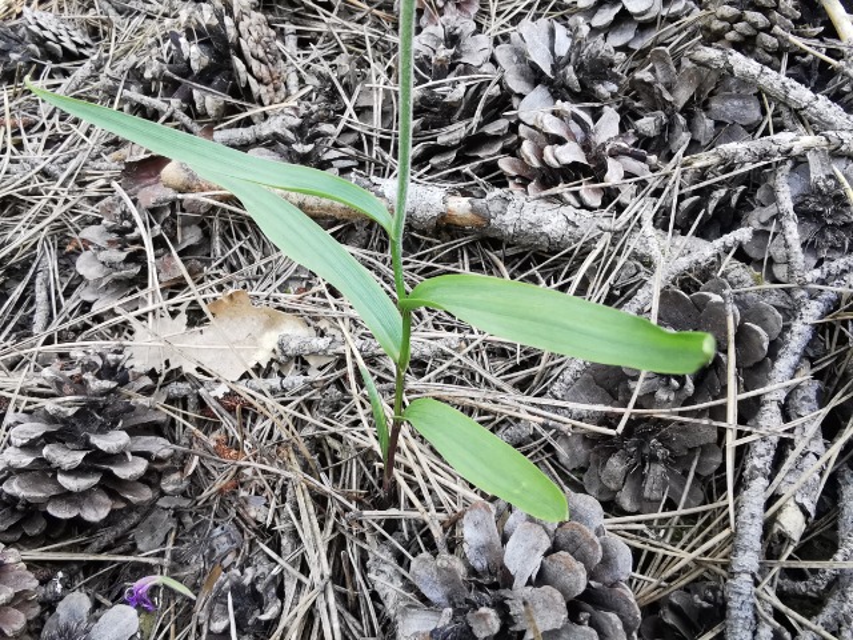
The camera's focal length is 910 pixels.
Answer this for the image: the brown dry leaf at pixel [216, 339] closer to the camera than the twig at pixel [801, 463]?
No.
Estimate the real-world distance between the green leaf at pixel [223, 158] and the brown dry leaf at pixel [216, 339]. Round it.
10 cm.
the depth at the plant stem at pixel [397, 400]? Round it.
26 cm.
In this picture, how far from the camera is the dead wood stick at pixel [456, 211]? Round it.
33 cm.
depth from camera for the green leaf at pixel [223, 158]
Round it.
24 cm.
